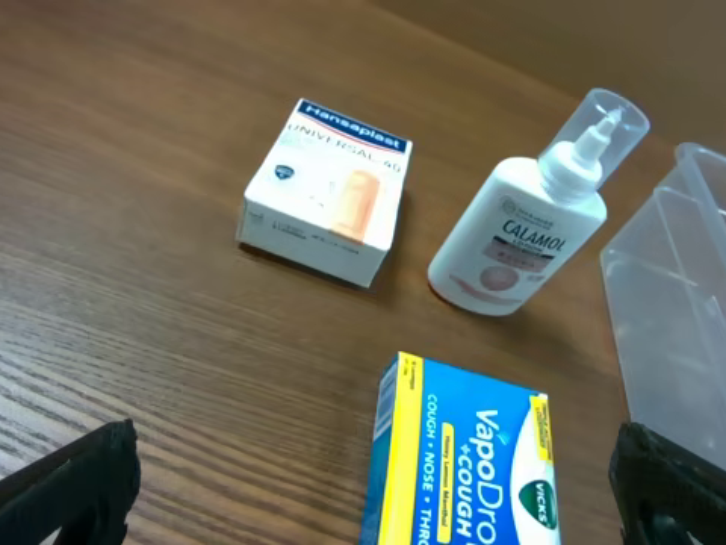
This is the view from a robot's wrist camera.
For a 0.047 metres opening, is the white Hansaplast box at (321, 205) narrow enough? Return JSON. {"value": false}
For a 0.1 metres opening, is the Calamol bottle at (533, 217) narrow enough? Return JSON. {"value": true}
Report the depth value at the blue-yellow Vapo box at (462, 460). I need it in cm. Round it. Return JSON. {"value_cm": 20}
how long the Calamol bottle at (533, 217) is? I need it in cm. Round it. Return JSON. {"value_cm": 14}
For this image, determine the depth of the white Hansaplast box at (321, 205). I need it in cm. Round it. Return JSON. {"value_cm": 26}
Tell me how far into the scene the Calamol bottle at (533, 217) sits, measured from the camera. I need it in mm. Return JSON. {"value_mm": 239}
